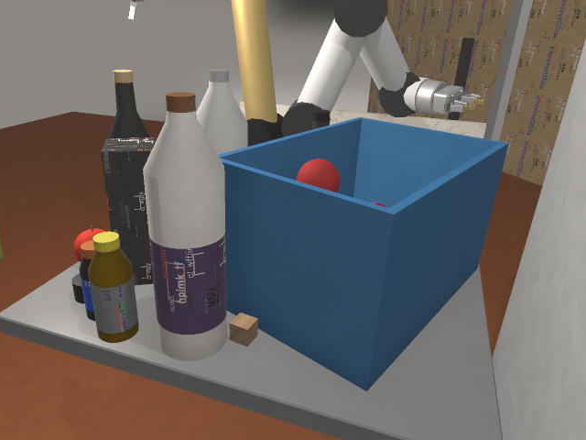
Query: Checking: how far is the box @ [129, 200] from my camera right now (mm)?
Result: 630 millimeters.
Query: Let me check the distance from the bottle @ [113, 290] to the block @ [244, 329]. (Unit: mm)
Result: 168 millimeters.
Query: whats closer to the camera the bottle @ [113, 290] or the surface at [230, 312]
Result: The bottle @ [113, 290].
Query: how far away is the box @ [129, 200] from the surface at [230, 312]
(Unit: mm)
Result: 215 millimeters.
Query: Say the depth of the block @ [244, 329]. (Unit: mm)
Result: 566 millimeters.
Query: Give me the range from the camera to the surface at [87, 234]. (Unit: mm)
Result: 709 millimeters.
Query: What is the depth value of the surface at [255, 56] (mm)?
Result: 1059 millimeters.
